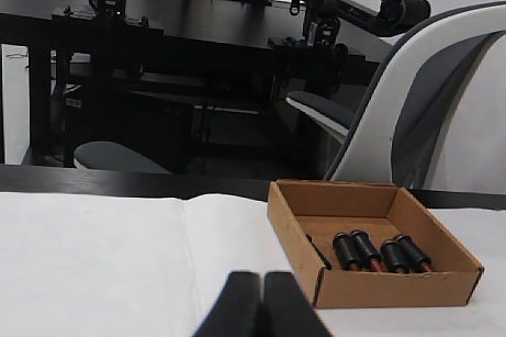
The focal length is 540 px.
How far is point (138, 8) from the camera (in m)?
1.457
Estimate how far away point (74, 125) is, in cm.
189.5
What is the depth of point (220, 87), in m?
2.838
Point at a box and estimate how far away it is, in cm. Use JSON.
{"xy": [319, 210], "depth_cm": 58.6}
